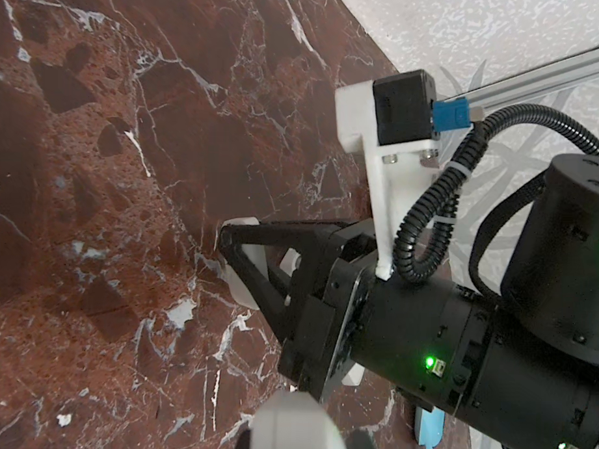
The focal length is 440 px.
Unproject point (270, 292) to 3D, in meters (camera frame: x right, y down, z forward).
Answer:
(-0.016, 0.035, 0.250)

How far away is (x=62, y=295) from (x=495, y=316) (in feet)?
0.657

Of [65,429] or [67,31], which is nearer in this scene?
[65,429]

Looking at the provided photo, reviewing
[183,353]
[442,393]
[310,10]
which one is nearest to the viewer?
[442,393]

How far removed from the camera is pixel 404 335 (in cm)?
20.3

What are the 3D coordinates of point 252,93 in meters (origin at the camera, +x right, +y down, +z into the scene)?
(-0.038, -0.100, 0.355)

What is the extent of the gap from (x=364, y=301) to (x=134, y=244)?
0.129 m

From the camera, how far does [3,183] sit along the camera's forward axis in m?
0.195

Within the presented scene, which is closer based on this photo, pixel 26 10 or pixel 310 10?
pixel 26 10

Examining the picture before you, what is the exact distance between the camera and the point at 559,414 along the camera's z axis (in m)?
0.177

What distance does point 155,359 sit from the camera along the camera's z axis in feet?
0.802

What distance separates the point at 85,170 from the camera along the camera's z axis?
0.745 feet

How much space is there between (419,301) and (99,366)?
157mm

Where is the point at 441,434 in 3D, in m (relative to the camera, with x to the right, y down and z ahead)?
(0.170, 0.234, 0.530)

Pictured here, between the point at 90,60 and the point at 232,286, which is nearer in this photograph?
the point at 90,60

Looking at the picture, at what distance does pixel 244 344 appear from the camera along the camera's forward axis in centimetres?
30.3

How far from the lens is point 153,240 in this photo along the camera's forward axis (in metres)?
0.255

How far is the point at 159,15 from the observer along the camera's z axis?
285 millimetres

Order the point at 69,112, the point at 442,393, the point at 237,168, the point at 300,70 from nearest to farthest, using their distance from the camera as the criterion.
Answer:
the point at 442,393
the point at 69,112
the point at 237,168
the point at 300,70

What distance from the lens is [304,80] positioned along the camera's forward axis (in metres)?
0.428

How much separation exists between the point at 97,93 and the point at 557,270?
23.4cm

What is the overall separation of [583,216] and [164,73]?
0.800ft

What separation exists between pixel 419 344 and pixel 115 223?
165mm
